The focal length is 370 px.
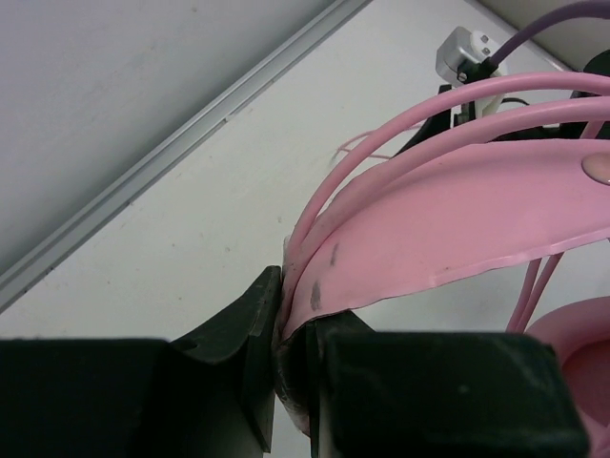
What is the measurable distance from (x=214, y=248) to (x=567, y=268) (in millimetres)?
539

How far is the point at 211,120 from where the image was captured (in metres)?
0.630

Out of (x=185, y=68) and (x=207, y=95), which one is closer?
(x=185, y=68)

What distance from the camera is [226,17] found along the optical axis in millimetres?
553

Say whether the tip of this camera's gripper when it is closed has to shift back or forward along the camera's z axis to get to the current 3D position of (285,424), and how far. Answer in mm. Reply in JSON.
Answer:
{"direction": "forward", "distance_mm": 353}

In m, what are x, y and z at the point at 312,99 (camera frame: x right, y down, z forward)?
(0.008, -0.227, 0.628)

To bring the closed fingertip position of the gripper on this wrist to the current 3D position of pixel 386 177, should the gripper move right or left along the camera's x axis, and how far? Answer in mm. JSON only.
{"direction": "right", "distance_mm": 28}

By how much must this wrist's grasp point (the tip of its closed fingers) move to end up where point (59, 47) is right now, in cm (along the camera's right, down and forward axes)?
(-26.9, -22.4, 25.9)

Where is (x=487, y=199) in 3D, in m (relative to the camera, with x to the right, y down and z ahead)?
(0.046, -0.009, 0.095)

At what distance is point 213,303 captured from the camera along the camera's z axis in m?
0.539

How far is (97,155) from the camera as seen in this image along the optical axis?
56.0 centimetres

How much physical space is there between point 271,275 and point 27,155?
50.1cm

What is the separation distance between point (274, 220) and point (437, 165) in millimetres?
474

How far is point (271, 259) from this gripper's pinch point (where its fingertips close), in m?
0.411

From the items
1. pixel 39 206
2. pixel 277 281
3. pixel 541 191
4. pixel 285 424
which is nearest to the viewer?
pixel 541 191

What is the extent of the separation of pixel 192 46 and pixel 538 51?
611mm

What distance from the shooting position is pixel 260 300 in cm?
10.6

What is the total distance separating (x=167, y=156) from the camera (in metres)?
0.613

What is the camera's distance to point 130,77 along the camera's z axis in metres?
0.504

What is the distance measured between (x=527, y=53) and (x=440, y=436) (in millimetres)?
820

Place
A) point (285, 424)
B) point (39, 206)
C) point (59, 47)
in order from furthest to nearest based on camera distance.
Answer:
point (39, 206) → point (285, 424) → point (59, 47)

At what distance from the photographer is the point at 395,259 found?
9.5 cm

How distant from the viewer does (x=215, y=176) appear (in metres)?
0.589

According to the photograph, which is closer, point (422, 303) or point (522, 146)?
point (522, 146)

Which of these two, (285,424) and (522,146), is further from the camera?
(285,424)

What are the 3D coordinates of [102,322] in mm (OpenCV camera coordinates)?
(-294, 126, 528)

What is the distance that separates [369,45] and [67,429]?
2.403 feet
